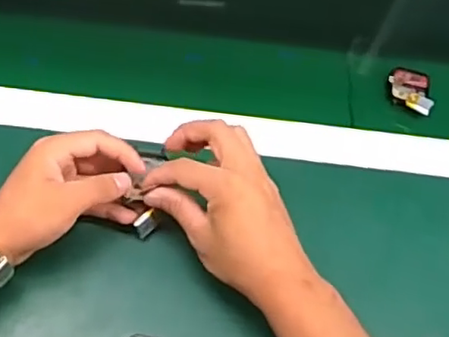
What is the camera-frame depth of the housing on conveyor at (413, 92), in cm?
58.5
